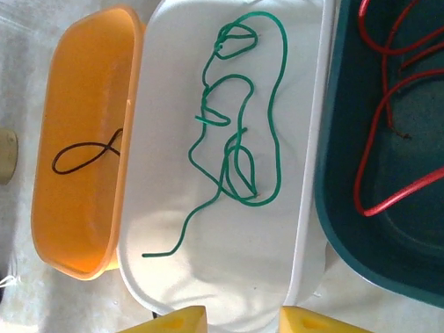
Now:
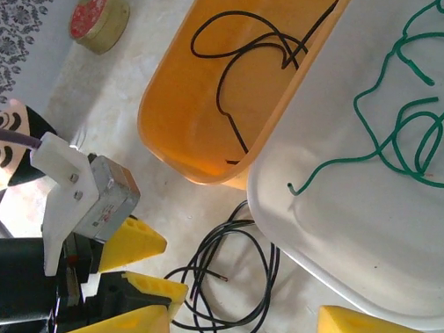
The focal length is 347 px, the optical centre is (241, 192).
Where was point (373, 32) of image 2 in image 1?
[181, 94]
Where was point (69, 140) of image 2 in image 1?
[5, 272]
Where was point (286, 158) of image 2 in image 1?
[150, 227]
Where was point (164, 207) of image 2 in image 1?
[95, 302]
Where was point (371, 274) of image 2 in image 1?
[254, 295]
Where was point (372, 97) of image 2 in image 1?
[203, 145]
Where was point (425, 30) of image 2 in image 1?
[219, 76]
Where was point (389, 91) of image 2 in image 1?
[212, 136]
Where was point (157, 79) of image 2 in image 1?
[37, 199]
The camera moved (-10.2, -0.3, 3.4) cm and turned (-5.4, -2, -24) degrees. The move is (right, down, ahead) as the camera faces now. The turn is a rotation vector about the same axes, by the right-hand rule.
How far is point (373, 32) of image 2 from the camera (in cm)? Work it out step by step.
Match in image 1: (181, 94)
Lens distortion: small
With the camera's turn undone = (181, 94) rotated by (5.4, 2, 24) degrees = (244, 45)
Shift in x = 244 − 373 = -129 px
Pixels from centre = 244 − 241 = 3 px
Depth = (focal length × move right − pixels from centre × move ahead) / shift = (347 × (-10.2) − 3 × 3.4) / (-129) = (-3539.4 − 10.2) / (-129) = -3549.6 / (-129) = 27.5 cm
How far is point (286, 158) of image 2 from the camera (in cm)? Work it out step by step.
Match in image 1: (150, 227)
Lens distortion: small
With the camera's turn undone = (150, 227) rotated by (5.4, 2, 24) degrees = (163, 158)
Shift in x = 163 − 286 = -123 px
Pixels from centre = 163 − 241 = -78 px
Depth = (focal length × move right − pixels from centre × move ahead) / shift = (347 × (-10.2) − (-78) × 3.4) / (-123) = (-3539.4 − (-265.2)) / (-123) = -3274.2 / (-123) = 26.6 cm
